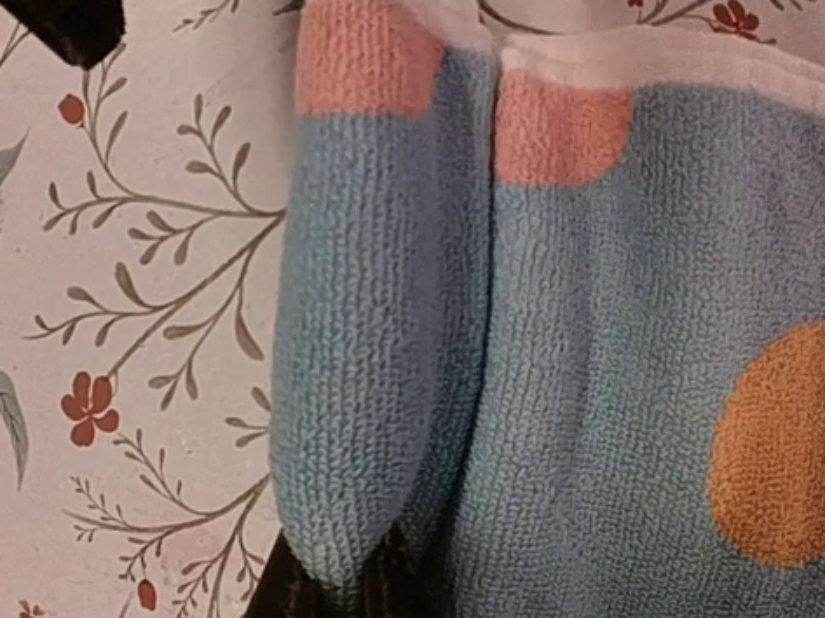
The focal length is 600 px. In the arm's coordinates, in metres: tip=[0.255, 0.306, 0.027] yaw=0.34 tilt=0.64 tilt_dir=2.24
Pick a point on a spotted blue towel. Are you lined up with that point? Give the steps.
Spotted blue towel: pixel (581, 350)
Going straight down, the gripper lands at: (341, 547)
Offset right in the picture: about 0.041 m
Offset up in the picture: about 0.033 m
Picture right, in the arm's axes = (cos(yaw), sin(yaw)) = (cos(0.34), sin(0.34)) = (0.943, 0.333)
Picture up, in the arm's axes = (-sin(yaw), cos(yaw)) = (-0.333, 0.943)
Move = offset right * picture right + offset up * picture up = 0.041 * (0.943, 0.333) + 0.033 * (-0.333, 0.943) = (0.028, 0.045) m
Goal = tip + move = (0.255, 0.306) + (0.028, 0.045) = (0.283, 0.351) m
Distance to move = sqrt(0.028^2 + 0.045^2) = 0.053 m
Lined up (within 0.02 m)? 0.053 >= 0.02, so no
